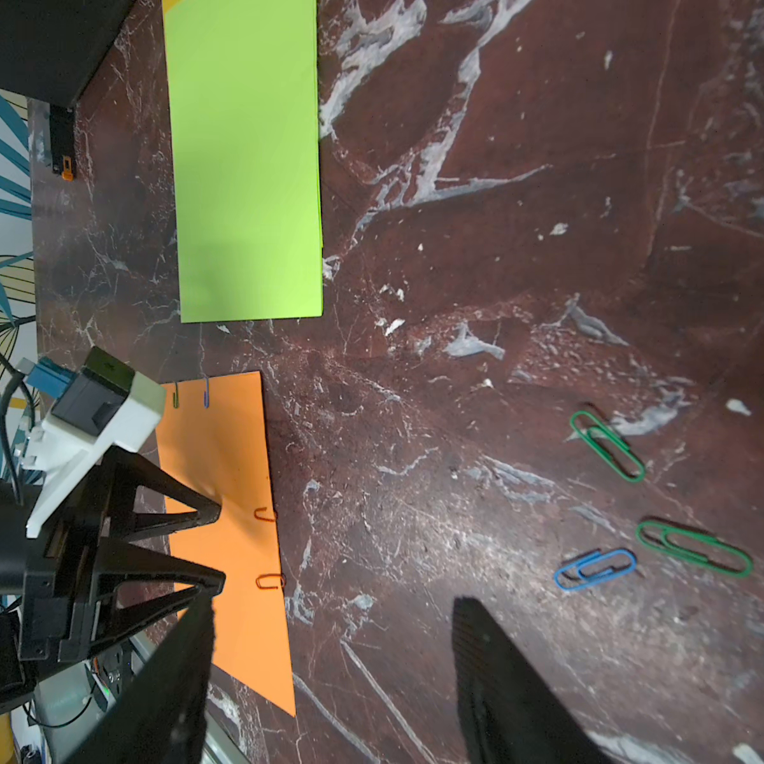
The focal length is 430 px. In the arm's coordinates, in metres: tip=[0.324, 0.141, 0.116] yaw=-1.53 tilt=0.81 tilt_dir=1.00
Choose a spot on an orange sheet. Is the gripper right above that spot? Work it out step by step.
Orange sheet: at (211, 441)
Going straight down, the gripper lands at: (504, 501)
Offset right in the image ≈ -0.217 m
Offset up in the image ≈ -0.004 m
Image right, in the arm's axes = (cos(yaw), sin(yaw)) = (cos(-1.53), sin(-1.53)) = (0.041, -0.999)
Image up, in the arm's axes = (-sin(yaw), cos(yaw)) = (0.999, 0.041)
Move = offset right × image right + offset up × image up = -0.217 × (0.041, -0.999) + (-0.004) × (0.999, 0.041) = (-0.013, 0.217) m
New position = tip + move = (0.324, 0.141) + (-0.013, 0.217) = (0.311, 0.358) m
Length of the move = √((-0.013)² + 0.217²) = 0.217 m
Lined up (within 0.02 m)? 0.217 ≥ 0.02, so no
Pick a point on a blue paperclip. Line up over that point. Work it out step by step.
Blue paperclip: at (572, 571)
Going straight down, the gripper lands at: (504, 501)
Offset right in the image ≈ 0.025 m
Offset up in the image ≈ -0.020 m
Image right, in the arm's axes = (cos(yaw), sin(yaw)) = (cos(-1.53), sin(-1.53)) = (0.041, -0.999)
Image up, in the arm's axes = (-sin(yaw), cos(yaw)) = (0.999, 0.041)
Move = offset right × image right + offset up × image up = 0.025 × (0.041, -0.999) + (-0.020) × (0.999, 0.041) = (-0.019, -0.026) m
New position = tip + move = (0.324, 0.141) + (-0.019, -0.026) = (0.305, 0.115) m
Length of the move = √((-0.019)² + (-0.026)²) = 0.032 m
Lined up already (within 0.02 m)? 0.032 ≥ 0.02, so no
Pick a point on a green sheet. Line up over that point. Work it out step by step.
Green sheet: at (241, 46)
Going straight down, the gripper lands at: (504, 501)
Offset right in the image ≈ -0.160 m
Offset up in the image ≈ 0.234 m
Image right, in the arm's axes = (cos(yaw), sin(yaw)) = (cos(-1.53), sin(-1.53)) = (0.041, -0.999)
Image up, in the arm's axes = (-sin(yaw), cos(yaw)) = (0.999, 0.041)
Move = offset right × image right + offset up × image up = -0.160 × (0.041, -0.999) + 0.234 × (0.999, 0.041) = (0.227, 0.169) m
New position = tip + move = (0.324, 0.141) + (0.227, 0.169) = (0.551, 0.310) m
Length of the move = √(0.227² + 0.169²) = 0.283 m
Lined up already (within 0.02 m)? 0.283 ≥ 0.02, so no
